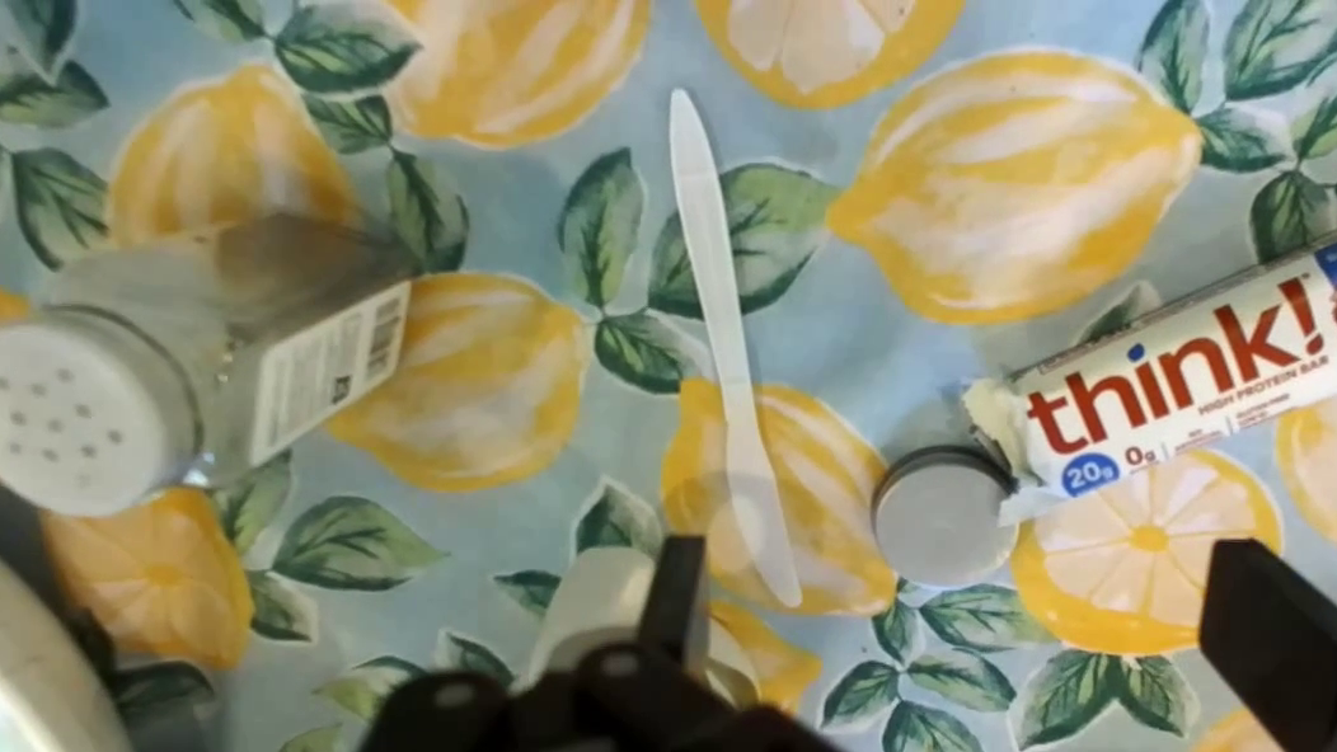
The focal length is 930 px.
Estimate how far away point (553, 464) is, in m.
0.288
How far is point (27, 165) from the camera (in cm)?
26.5
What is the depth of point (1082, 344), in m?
0.259
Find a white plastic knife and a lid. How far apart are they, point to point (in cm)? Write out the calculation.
White plastic knife: at (751, 480), depth ≈ 28.5 cm
Lid: at (943, 537), depth ≈ 28.0 cm
Difference across the image ≈ 6.0 cm
Depth difference = 28.5 - 28.0 = 0.5 cm
Total distance = √(difference across the image² + depth difference²) = √(6.0² + 0.5²) = 6.0 cm
